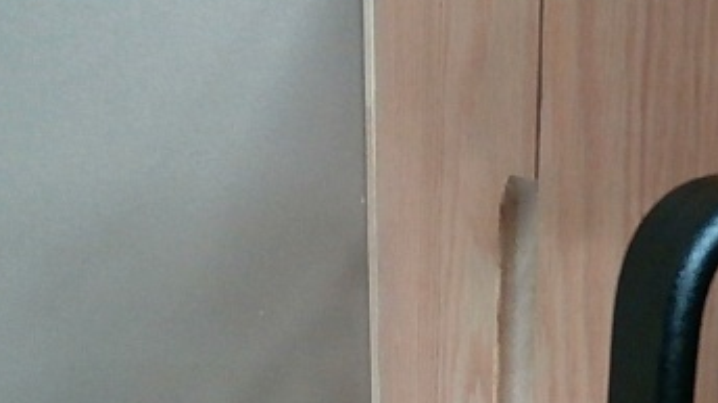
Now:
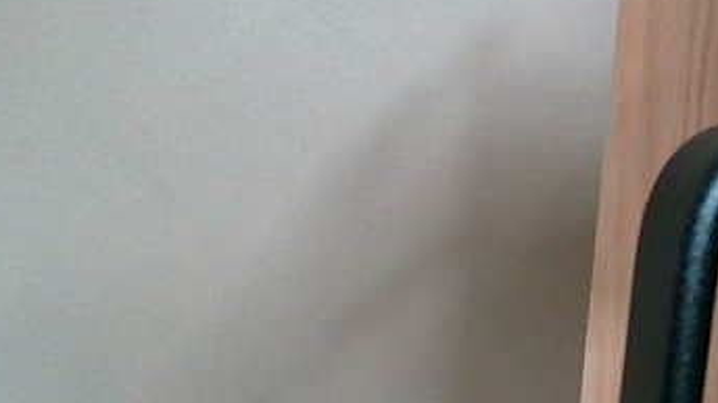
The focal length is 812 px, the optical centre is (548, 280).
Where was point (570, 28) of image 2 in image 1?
out of view
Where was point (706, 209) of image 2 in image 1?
moved
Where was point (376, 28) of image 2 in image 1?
out of view
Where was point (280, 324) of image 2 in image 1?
out of view
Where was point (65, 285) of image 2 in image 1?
out of view
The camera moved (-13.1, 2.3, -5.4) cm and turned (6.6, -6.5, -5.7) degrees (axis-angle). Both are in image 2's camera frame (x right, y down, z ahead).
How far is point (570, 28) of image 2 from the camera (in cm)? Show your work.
Same point in image 1: out of view, so can't triangulate
Depth by eye ≈ 36.5 cm
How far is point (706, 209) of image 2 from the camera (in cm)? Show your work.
Same point in image 1: it moved, so can't triangulate
Depth by eye ≈ 10.3 cm
